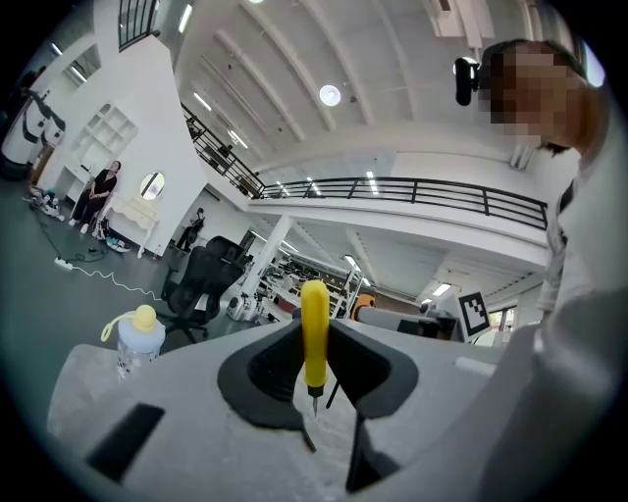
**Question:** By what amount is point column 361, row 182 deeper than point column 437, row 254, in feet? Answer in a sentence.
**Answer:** The extra depth of point column 361, row 182 over point column 437, row 254 is 2.4 feet.

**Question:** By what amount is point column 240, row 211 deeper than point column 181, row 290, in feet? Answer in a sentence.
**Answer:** The extra depth of point column 240, row 211 over point column 181, row 290 is 14.6 feet.

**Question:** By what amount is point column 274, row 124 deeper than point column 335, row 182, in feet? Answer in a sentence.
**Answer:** The extra depth of point column 274, row 124 over point column 335, row 182 is 3.7 feet.

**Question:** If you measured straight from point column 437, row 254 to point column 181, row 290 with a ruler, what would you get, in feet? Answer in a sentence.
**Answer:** As the crow flies, point column 437, row 254 to point column 181, row 290 is 13.1 feet.

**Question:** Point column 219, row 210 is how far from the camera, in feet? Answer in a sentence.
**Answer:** Judging by eye, point column 219, row 210 is 16.6 feet from the camera.

